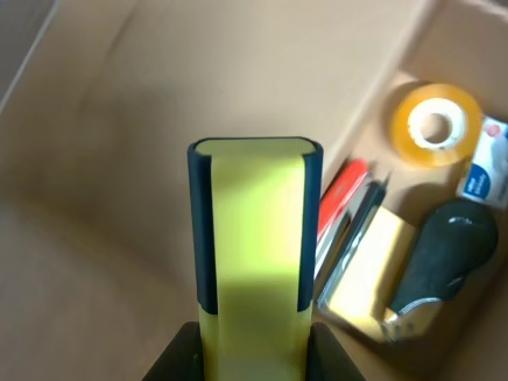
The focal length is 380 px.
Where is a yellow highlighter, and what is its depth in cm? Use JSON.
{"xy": [255, 175], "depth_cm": 6.5}
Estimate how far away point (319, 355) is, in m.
0.07
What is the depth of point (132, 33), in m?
0.20
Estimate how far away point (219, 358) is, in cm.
7.8
